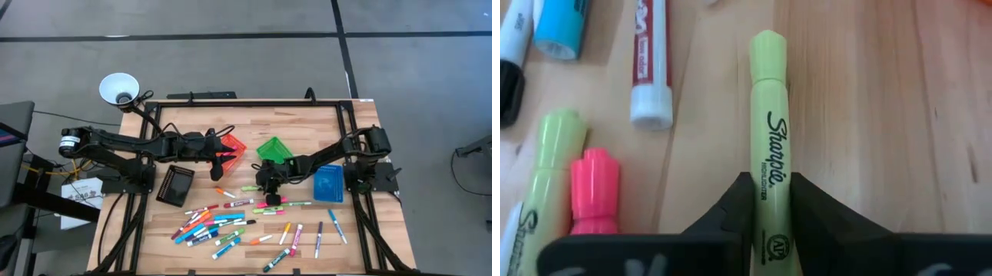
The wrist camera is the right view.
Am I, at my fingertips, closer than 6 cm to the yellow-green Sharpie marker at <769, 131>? yep
